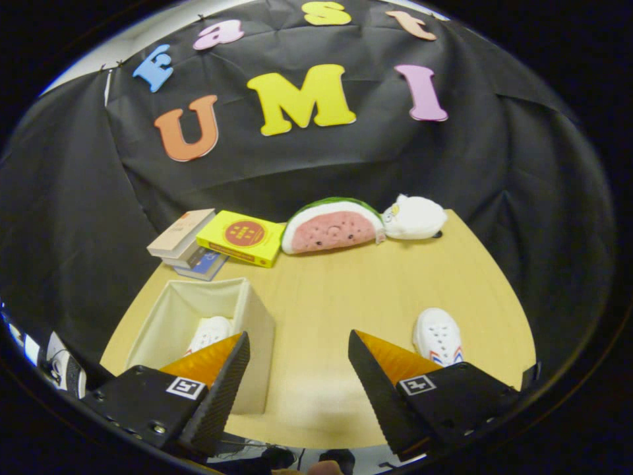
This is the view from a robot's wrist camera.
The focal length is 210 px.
which one is more distant the watermelon-slice plush at (331, 226) or point (151, 324) Answer: the watermelon-slice plush at (331, 226)
which one is more distant point (320, 221) or point (349, 184) Answer: point (349, 184)
which one is more distant point (220, 119) or point (432, 305) Answer: point (220, 119)
